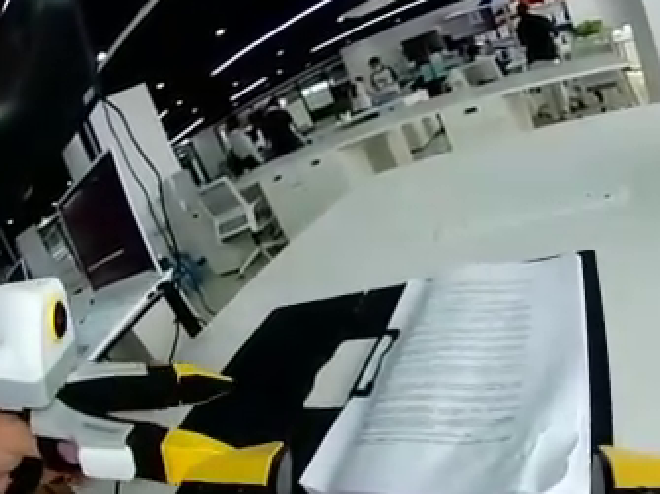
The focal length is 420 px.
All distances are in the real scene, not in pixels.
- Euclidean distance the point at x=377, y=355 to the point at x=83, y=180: 0.663 m
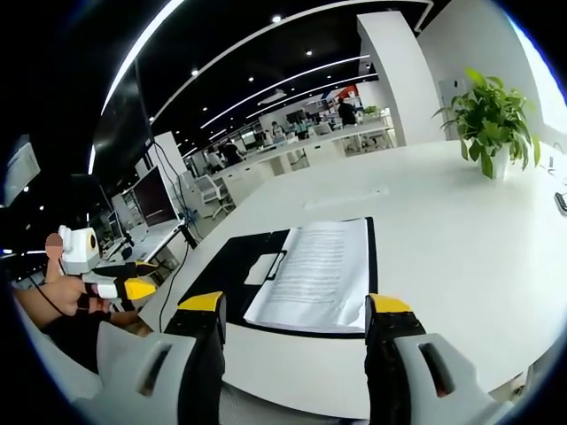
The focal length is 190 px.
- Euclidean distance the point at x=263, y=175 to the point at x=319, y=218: 2.443 m
